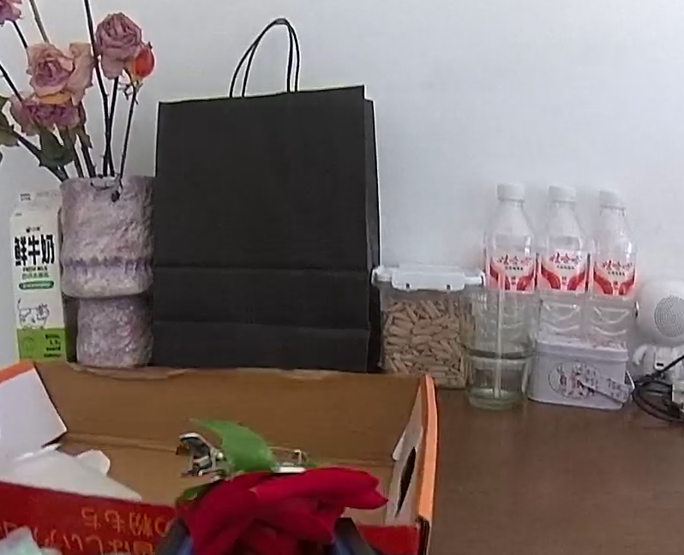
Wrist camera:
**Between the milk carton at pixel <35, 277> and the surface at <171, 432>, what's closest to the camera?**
The surface at <171, 432>.

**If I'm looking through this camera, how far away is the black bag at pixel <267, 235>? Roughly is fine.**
Approx. 70cm.

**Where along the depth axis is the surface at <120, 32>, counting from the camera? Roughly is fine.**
Approx. 63cm.

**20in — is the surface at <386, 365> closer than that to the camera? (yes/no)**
No.

